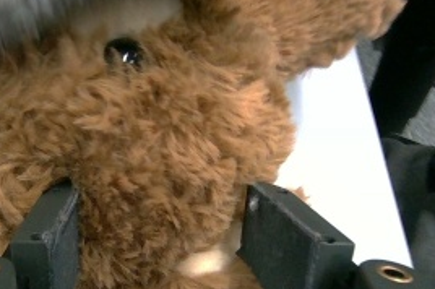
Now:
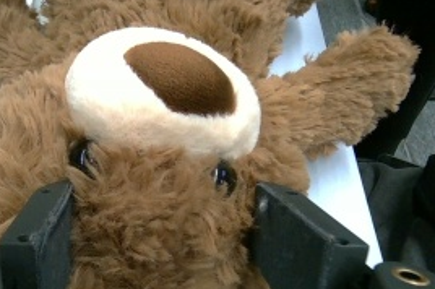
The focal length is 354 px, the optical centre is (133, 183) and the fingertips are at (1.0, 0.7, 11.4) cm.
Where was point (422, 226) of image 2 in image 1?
out of view
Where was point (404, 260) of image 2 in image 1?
[420, 235]
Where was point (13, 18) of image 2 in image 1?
out of view
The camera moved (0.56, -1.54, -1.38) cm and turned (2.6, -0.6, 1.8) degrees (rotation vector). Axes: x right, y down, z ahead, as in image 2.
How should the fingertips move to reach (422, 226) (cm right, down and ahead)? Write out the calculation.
Match in image 1: out of view, so can't triangulate
Depth ≈ 27.0 cm
Right of the camera ≈ 22.4 cm
Down from the camera ≈ 3.3 cm
Offset = (right, down, depth) - fingertips = (22.4, 3.3, 27.0) - (1.0, 0.7, 11.4) = (21.4, 2.6, 15.6) cm
Between the fingers? no
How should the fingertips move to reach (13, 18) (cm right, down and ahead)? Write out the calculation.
Match in image 1: out of view, so can't triangulate
Depth ≈ 18.3 cm
Right of the camera = (x - centre x) × depth / focal length = (13 - 133) × 18.3 / 354 = -6.2 cm
Down from the camera = (y - centre y) × depth / focal length = (18 - 183) × 18.3 / 354 = -8.5 cm
Offset = (right, down, depth) - fingertips = (-6.2, -8.5, 18.3) - (1.0, 0.7, 11.4) = (-7.2, -9.2, 6.9) cm
Between the fingers? no
